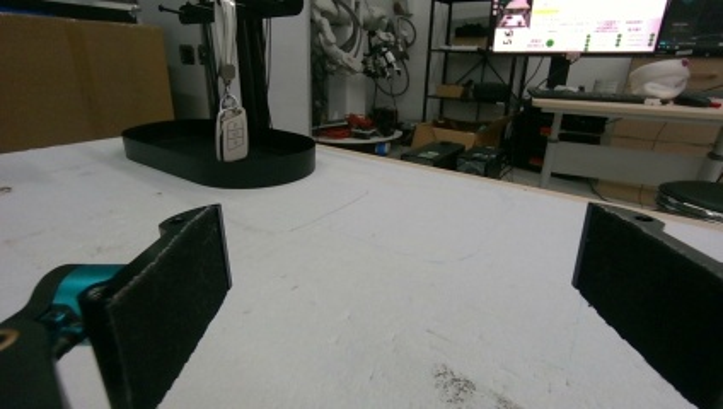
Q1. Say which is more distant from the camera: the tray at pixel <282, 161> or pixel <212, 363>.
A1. The tray at pixel <282, 161>

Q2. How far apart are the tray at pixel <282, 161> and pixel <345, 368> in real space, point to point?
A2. About 0.27 meters

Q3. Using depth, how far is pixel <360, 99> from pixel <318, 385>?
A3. About 2.64 meters

